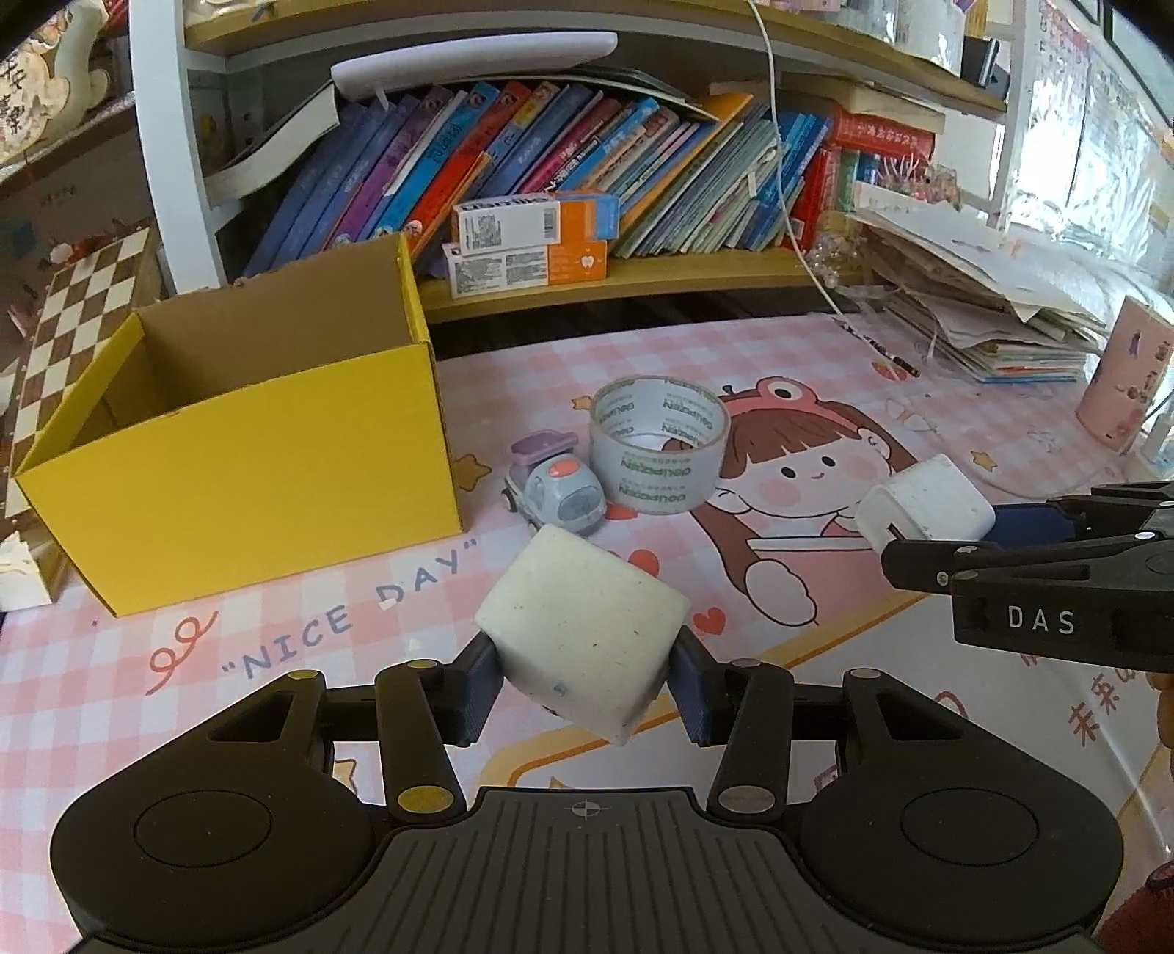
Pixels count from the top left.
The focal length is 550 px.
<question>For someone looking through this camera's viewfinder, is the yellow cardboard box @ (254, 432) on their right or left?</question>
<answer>left</answer>
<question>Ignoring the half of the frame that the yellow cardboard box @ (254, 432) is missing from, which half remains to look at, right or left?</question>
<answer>left</answer>
